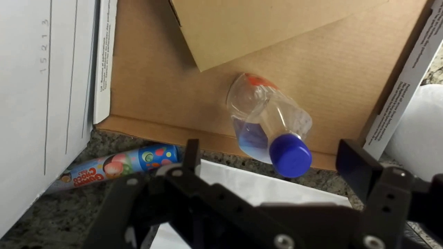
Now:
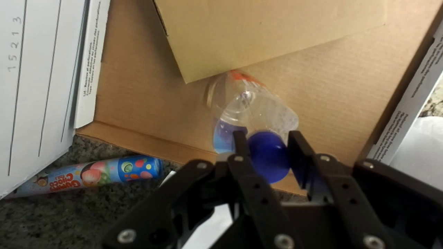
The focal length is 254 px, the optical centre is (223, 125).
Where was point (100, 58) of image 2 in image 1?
[112, 52]
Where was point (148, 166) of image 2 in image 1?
[168, 154]
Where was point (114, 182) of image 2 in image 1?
[136, 171]
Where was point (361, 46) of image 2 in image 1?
[364, 22]
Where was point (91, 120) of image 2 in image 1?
[108, 114]
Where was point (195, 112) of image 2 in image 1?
[208, 99]
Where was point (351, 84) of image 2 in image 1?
[355, 60]
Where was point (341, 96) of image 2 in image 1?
[346, 72]
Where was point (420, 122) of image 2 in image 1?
[420, 91]
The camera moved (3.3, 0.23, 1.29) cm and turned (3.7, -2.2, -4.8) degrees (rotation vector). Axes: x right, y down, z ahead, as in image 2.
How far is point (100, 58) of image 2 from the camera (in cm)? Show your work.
In image 1: (112, 52)
Lens distortion: small
Without the rotation = (112, 52) rotated by (-3.7, 2.2, 4.8) degrees = (131, 62)
Disparity in x = 131 − 100 = 31 px
Pixels from centre = 131 − 223 = -92 px
Depth = (focal length × move right − pixels from centre × move ahead) ÷ disparity = (254 × 3.3 − (-92) × 1.29) ÷ 31 = (838.2 − (-118.68)) ÷ 31 = 956.88 ÷ 31 = 30.9 cm
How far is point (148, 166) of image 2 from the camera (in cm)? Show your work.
In image 1: (168, 154)
Lens distortion: small
Without the rotation = (168, 154) rotated by (-3.7, 2.2, 4.8) degrees = (175, 166)
Disparity in x = 175 − 148 = 27 px
Pixels from centre = 175 − 223 = -48 px
Depth = (focal length × move right − pixels from centre × move ahead) ÷ disparity = (254 × 3.3 − (-48) × 1.29) ÷ 27 = (838.2 − (-61.92)) ÷ 27 = 900.12 ÷ 27 = 33.3 cm
